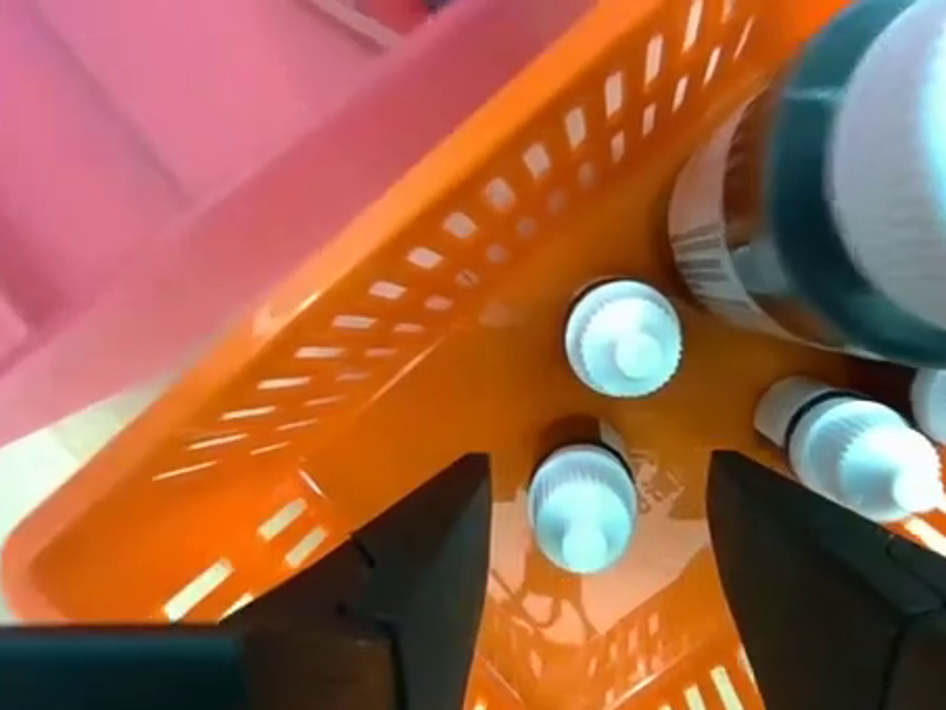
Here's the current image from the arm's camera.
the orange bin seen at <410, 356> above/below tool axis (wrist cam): 1.1 centimetres up
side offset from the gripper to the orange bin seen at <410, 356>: 3.9 centimetres left
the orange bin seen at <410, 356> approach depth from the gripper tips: 3.4 centimetres
